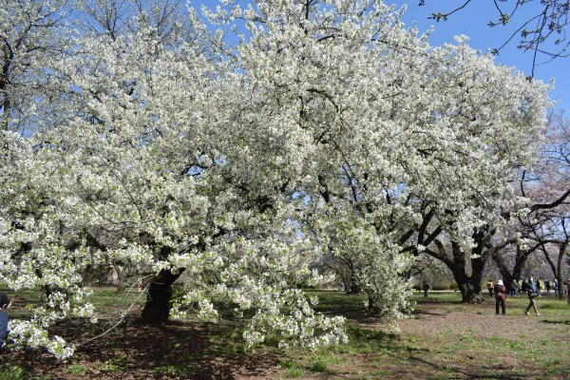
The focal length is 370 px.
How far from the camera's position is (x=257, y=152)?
27.7 feet

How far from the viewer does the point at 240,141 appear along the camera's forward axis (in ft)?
27.7

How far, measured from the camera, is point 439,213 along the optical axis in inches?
493

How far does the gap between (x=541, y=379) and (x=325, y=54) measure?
818cm

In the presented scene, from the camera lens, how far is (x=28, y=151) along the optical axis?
9.31 m

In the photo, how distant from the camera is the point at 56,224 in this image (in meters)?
7.61

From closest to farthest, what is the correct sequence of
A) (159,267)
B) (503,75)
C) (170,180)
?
(159,267) < (170,180) < (503,75)

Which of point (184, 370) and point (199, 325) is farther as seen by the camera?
point (199, 325)

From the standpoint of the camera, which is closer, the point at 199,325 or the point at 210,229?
the point at 210,229

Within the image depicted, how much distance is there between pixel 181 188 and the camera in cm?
737

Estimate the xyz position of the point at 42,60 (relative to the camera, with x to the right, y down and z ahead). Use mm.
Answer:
(-8877, -4742, 13688)

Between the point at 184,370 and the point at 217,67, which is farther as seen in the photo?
the point at 217,67

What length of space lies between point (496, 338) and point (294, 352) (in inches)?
263

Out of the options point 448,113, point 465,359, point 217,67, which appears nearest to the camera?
point 465,359

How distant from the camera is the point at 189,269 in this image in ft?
22.4

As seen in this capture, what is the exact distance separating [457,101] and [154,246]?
13452 mm

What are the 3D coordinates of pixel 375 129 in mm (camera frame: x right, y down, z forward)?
(2248, -1495, 9273)

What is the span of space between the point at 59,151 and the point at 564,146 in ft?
93.2

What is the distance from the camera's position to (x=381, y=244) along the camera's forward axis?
391 inches

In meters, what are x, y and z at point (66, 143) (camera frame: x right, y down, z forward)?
(-5.77, -1.22, 9.91)

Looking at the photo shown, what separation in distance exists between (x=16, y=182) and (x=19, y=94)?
7.41 metres

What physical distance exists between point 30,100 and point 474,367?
53.5ft

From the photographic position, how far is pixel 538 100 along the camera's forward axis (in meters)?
19.8
